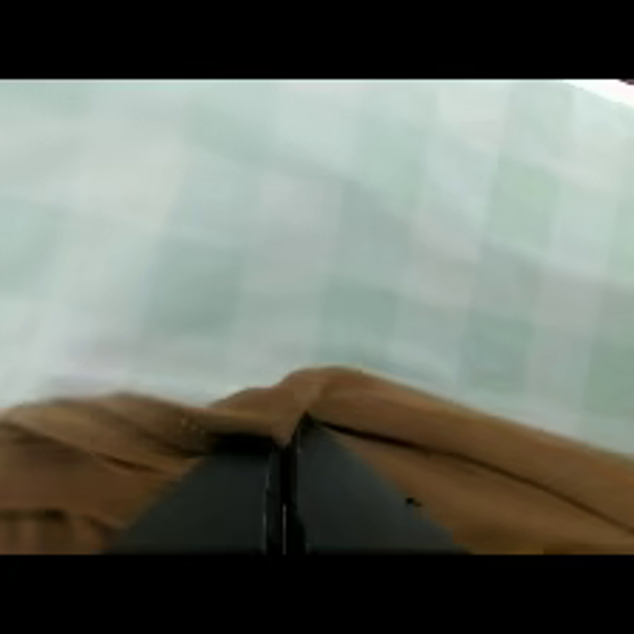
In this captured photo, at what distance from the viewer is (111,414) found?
28.1 centimetres

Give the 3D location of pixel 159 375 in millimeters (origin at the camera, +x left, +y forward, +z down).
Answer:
(57, 287, 20)

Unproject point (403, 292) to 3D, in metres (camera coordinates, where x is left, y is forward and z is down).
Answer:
(-0.051, 0.323, -0.017)

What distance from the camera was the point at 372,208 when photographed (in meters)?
0.319

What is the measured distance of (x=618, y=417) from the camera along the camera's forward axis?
0.360 m

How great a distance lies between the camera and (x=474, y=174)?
33.5cm

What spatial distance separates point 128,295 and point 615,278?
251 millimetres

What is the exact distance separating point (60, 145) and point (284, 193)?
0.096 metres

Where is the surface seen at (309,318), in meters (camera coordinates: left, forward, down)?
(-0.006, 0.308, -0.004)

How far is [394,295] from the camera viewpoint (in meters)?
0.322

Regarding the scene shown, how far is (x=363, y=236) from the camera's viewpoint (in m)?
0.317

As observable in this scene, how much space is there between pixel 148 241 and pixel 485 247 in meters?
0.164

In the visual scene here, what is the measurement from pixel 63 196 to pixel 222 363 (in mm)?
95

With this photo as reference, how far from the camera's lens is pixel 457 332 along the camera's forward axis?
33.1 centimetres

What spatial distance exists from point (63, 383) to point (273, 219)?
114 mm

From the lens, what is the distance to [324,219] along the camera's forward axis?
311 millimetres

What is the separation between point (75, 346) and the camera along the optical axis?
0.907 ft

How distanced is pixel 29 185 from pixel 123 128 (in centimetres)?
4.5
